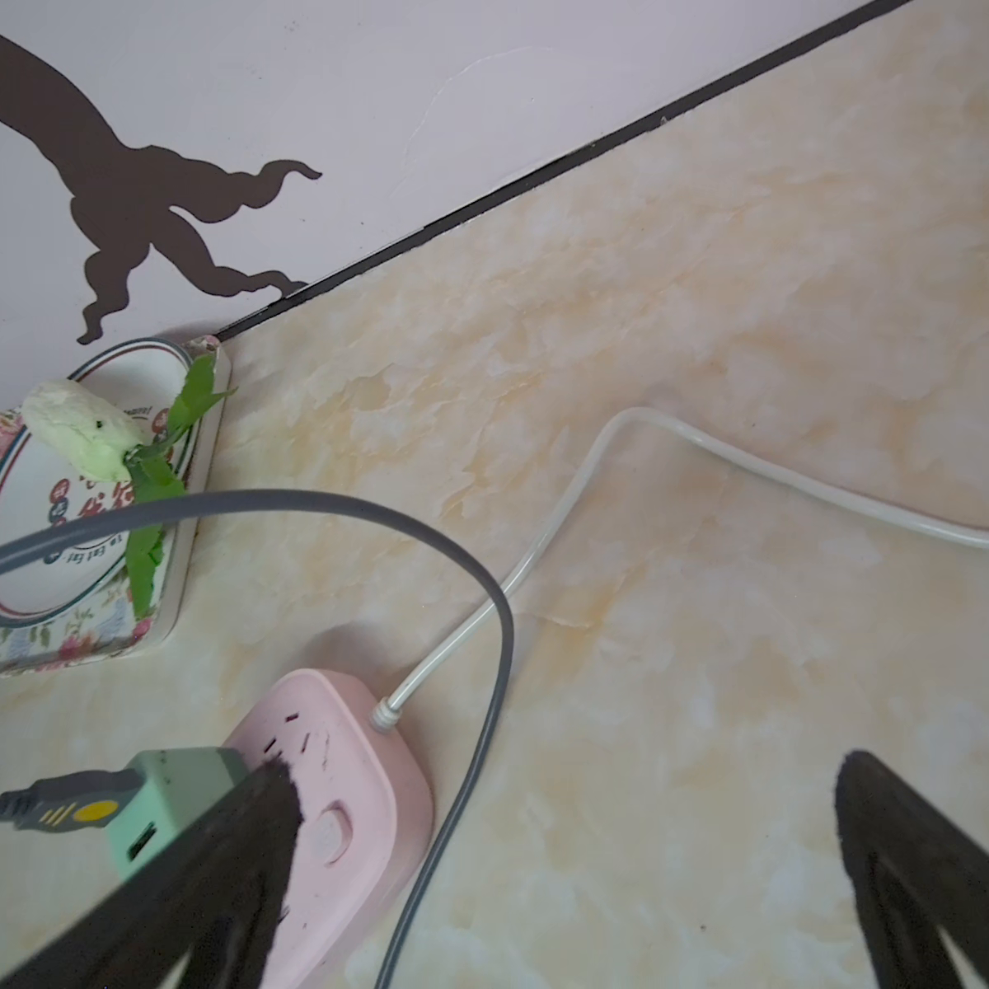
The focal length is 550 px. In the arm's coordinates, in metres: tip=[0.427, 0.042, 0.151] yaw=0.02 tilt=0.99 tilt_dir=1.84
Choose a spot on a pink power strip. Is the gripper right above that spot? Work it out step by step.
Pink power strip: pixel (364, 836)
Going straight down, the gripper lands at: (695, 792)
Error right in the picture ≈ -0.122 m
Error up in the picture ≈ -0.015 m
Picture right, in the arm's axes = (cos(yaw), sin(yaw)) = (cos(0.02), sin(0.02)) = (1.000, 0.020)
Picture up, in the arm's axes = (-sin(yaw), cos(yaw)) = (-0.020, 1.000)
Move = error right · picture right + error up · picture up = -0.122 · (1.000, 0.020) + (-0.015) · (-0.020, 1.000) = (-0.122, -0.017) m
Goal = tip + move = (0.427, 0.042) + (-0.122, -0.017) = (0.305, 0.025) m
Length of the move = √((-0.122)² + (-0.017)²) = 0.123 m
Lined up (within 0.02 m)? 0.123 ≥ 0.02, so no
